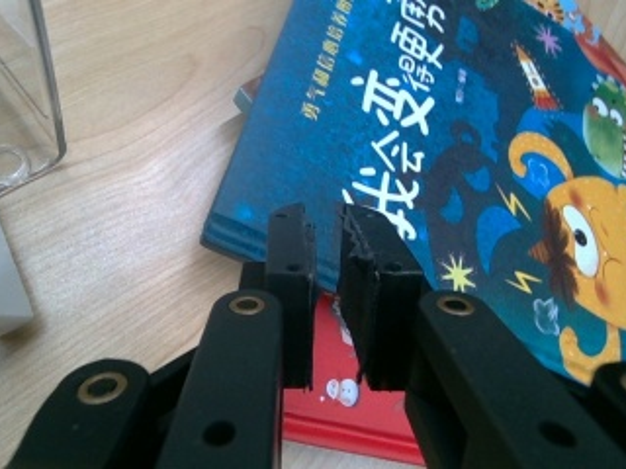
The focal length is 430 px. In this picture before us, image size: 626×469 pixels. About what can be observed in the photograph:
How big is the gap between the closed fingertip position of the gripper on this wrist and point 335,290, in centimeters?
4.1

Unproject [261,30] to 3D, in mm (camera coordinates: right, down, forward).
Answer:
(-26, -103, 212)

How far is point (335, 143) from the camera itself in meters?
0.171

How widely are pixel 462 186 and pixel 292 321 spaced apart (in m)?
0.137

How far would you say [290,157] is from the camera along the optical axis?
0.525 feet

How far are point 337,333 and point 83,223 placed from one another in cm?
10.4

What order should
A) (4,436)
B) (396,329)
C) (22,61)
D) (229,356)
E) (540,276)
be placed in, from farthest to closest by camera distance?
1. (540,276)
2. (22,61)
3. (4,436)
4. (396,329)
5. (229,356)

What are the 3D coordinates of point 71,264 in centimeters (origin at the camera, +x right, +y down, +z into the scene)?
(-8.6, 1.1, 14.4)

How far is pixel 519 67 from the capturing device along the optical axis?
23.9cm

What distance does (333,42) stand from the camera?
0.188 m

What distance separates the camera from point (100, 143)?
0.528 feet

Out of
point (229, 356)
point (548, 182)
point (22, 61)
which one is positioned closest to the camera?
point (229, 356)

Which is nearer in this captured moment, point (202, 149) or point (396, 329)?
point (396, 329)

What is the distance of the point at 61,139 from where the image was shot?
13.9 cm

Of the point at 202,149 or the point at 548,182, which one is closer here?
the point at 202,149

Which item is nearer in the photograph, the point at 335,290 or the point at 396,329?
the point at 396,329

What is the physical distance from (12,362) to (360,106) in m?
0.160

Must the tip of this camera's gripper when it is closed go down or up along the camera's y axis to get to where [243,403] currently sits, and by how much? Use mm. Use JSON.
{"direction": "down", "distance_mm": 20}

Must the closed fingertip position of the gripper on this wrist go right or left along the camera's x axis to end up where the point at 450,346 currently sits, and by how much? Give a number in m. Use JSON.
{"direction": "right", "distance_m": 0.019}

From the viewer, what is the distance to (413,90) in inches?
7.82

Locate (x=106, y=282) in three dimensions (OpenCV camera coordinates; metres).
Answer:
(-0.074, 0.017, 0.147)

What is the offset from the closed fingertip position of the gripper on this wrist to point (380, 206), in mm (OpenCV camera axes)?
(25, -13, 59)

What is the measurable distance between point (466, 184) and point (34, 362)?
7.16 inches

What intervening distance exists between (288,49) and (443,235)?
0.100 metres

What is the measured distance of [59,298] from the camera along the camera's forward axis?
139mm

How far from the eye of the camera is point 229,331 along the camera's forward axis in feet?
0.219
